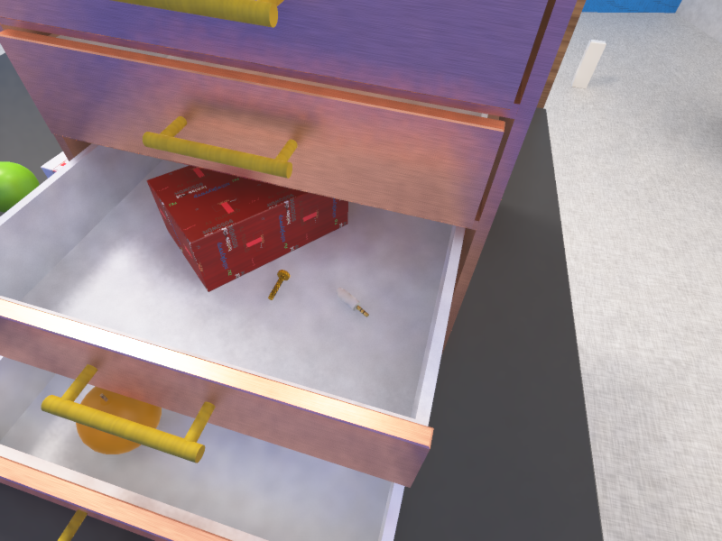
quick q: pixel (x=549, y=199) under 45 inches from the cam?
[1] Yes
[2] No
1
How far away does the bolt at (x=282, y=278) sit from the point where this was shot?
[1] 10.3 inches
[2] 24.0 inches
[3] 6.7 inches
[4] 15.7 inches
4
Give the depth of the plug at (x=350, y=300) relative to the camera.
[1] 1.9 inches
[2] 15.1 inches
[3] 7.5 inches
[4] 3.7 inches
2
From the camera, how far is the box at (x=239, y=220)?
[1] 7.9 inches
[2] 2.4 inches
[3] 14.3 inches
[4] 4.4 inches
3
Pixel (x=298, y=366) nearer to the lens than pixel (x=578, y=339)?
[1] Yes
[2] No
1
